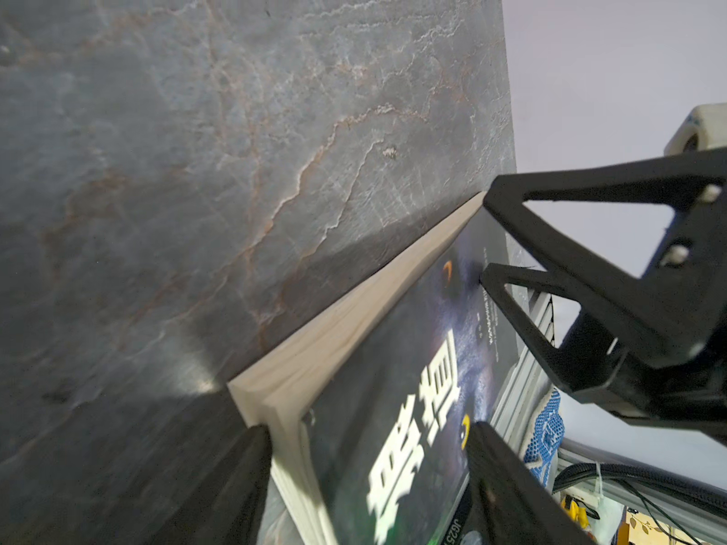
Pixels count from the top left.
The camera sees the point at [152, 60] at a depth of 7.9 cm.
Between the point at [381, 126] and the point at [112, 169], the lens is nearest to the point at [112, 169].
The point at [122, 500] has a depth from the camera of 8.1 cm.
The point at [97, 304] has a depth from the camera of 7.5 cm.
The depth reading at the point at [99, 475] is 7.7 cm.
